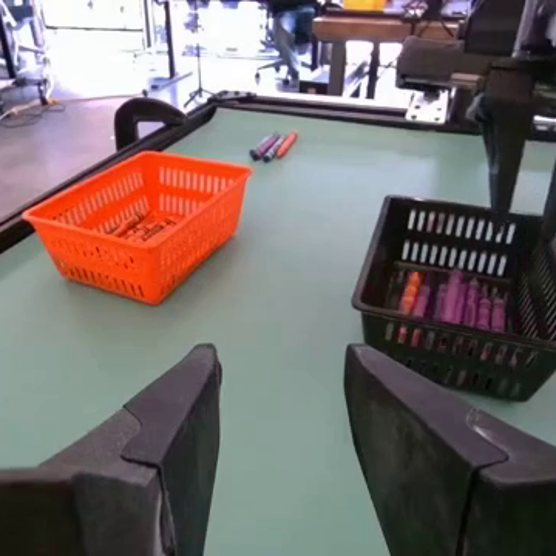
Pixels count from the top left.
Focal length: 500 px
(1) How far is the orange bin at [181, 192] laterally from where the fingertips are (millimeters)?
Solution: Something like 63 mm to the left.
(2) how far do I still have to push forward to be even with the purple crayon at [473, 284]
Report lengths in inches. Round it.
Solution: 10 in.
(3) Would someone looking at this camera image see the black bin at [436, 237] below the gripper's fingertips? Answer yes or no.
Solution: No.
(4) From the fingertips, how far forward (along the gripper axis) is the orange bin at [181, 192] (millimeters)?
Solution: 368 mm in the pointing direction.
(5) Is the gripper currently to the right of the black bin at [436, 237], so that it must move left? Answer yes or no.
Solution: no
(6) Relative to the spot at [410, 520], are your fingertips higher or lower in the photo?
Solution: The fingertips are higher in the photo.
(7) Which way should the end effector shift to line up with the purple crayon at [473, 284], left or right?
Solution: Confirmed: right.
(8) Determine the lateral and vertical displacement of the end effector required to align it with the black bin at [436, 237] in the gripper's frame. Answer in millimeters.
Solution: To center the black bin at [436, 237] on the tool axis, the gripper moves 147 mm to the right and 47 mm down.
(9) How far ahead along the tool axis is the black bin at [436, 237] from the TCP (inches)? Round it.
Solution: The black bin at [436, 237] is 11 in ahead.
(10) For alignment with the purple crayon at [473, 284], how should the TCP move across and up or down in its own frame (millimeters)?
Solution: Go 165 mm to the right and 74 mm down.
